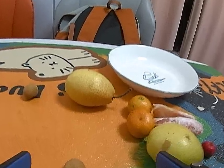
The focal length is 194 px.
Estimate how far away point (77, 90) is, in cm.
30.4
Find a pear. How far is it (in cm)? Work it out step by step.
Position in the image: (90, 87)
Edges: (65, 87), (113, 87)
Span in the image = 113 − 65 = 48 px
Real span ≈ 8.0 cm
Depth = focal length × real span ÷ span in the image = 194 × 8.0 ÷ 48 = 32.3 cm
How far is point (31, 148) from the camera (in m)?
0.259
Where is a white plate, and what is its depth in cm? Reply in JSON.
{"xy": [153, 74], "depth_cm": 43.4}
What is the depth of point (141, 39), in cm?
80.4
